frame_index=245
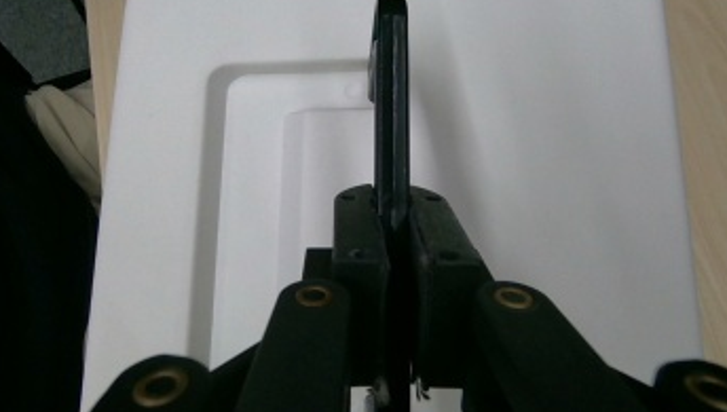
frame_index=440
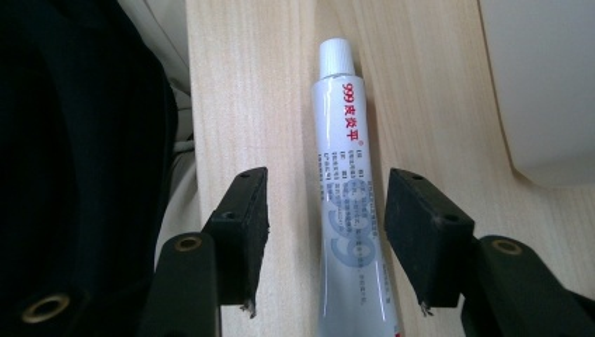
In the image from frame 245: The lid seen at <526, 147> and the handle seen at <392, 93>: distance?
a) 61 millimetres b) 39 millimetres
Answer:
a
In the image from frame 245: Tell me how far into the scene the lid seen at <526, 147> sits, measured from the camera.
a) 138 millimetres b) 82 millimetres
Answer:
a
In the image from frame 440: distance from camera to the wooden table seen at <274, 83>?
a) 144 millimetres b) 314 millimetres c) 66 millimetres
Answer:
a
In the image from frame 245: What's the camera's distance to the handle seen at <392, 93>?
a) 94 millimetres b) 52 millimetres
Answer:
a
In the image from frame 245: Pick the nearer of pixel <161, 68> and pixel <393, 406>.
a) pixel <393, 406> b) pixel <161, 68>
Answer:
a
